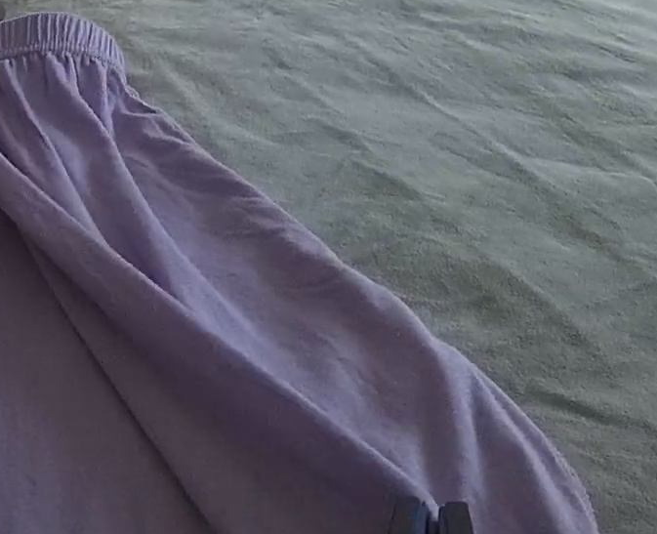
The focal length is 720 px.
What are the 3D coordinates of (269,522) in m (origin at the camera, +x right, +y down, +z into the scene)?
(-0.015, 0.060, 0.165)

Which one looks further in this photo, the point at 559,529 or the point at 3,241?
the point at 3,241

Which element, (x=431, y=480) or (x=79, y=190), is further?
(x=79, y=190)

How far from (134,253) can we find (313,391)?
3.35 inches

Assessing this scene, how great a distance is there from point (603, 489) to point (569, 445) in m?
0.019

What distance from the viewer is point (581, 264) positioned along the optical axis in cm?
28.2

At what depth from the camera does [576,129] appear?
364 mm

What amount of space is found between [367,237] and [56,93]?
0.160 metres

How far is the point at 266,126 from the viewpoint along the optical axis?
342mm

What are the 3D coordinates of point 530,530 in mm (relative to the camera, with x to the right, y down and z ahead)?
(48, 64, 163)

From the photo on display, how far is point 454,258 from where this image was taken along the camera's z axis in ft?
0.909

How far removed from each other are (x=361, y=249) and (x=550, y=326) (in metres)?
0.077

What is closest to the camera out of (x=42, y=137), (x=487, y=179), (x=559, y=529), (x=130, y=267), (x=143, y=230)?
(x=559, y=529)

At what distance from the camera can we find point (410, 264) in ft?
0.902

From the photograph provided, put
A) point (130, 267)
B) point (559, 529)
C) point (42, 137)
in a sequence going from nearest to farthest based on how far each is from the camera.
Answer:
point (559, 529) < point (130, 267) < point (42, 137)

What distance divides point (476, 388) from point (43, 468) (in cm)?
13.4

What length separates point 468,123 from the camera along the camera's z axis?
0.359 metres

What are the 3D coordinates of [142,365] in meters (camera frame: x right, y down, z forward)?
(-0.057, 0.029, 0.216)

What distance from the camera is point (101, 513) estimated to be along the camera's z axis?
0.188 m

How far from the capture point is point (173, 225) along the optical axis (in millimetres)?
275

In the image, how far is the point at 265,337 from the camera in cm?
23.4

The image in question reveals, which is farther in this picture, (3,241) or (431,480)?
(3,241)

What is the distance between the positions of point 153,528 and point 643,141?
311 millimetres
